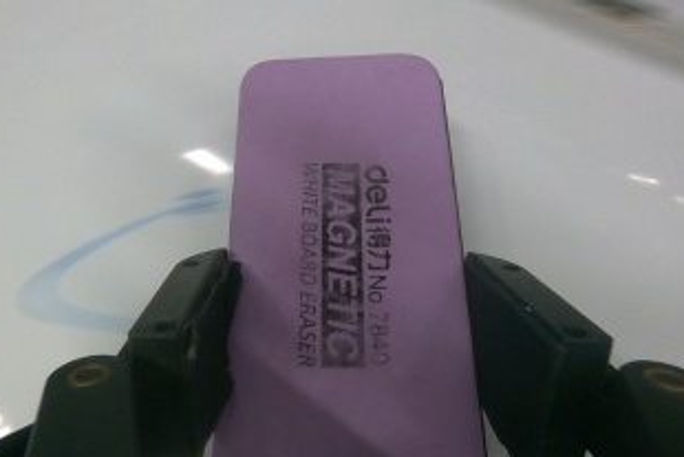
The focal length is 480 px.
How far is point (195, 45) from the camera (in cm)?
16.4
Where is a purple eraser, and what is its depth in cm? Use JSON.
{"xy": [347, 442], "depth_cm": 7.9}
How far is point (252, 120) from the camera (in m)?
0.100
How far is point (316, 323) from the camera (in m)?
0.085
